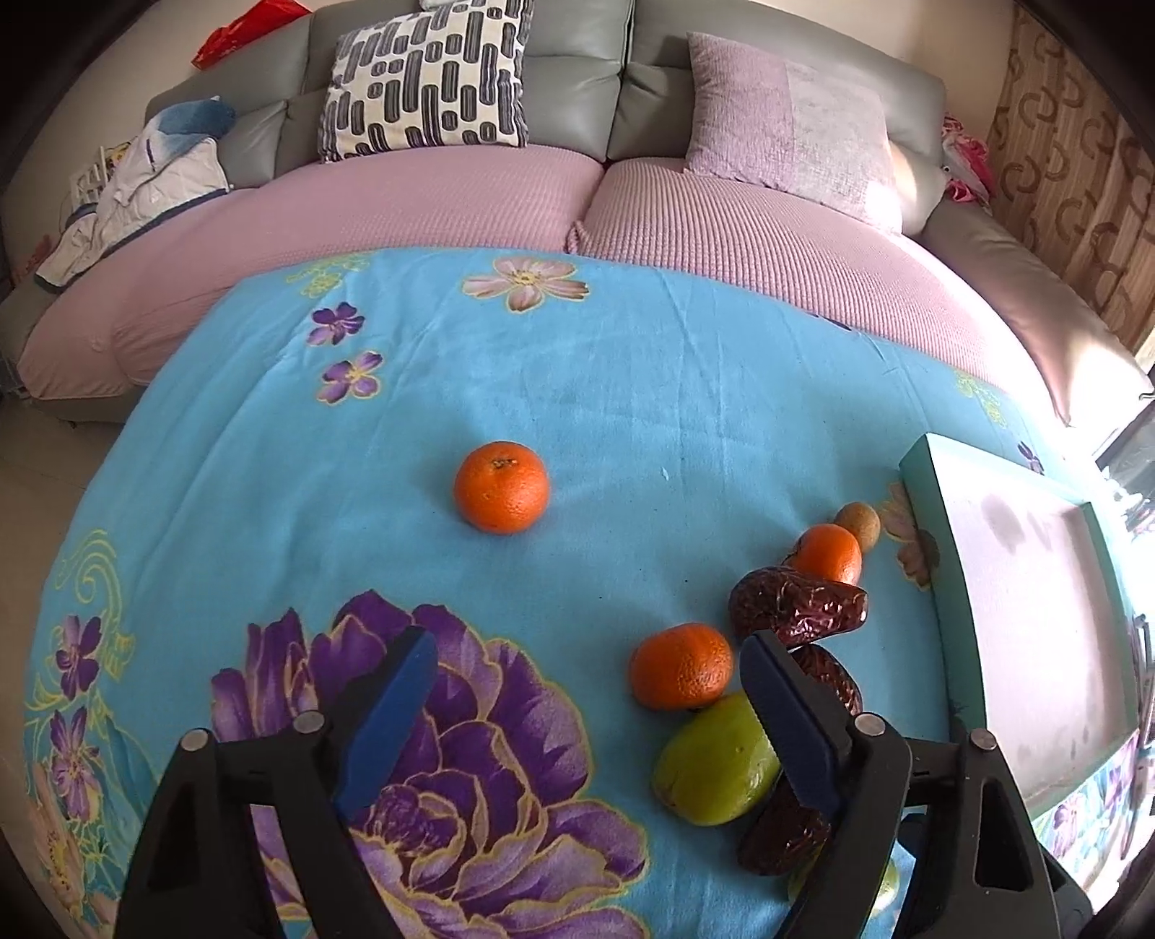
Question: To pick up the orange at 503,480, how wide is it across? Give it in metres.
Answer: 0.038 metres

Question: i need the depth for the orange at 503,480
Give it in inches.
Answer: 6.6 inches, roughly.

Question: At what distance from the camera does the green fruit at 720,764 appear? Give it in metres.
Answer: Its depth is about 0.114 metres.

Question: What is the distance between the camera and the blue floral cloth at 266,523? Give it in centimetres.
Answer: That's 16.9 centimetres.

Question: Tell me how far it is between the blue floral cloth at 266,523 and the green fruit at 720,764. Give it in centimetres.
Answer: 21.0 centimetres or so.

